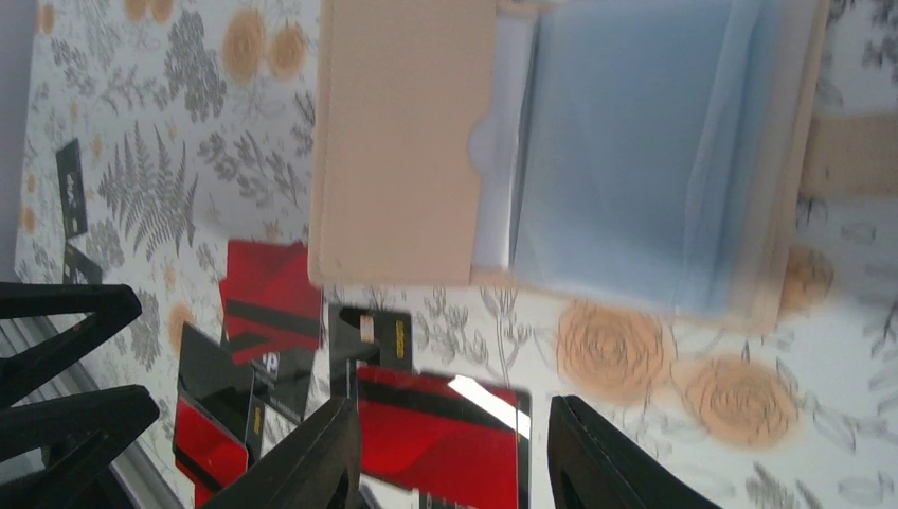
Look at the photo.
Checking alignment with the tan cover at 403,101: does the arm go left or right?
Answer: left
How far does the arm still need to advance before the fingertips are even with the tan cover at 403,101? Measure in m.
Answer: 0.088
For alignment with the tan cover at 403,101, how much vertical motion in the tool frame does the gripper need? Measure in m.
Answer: 0.054 up
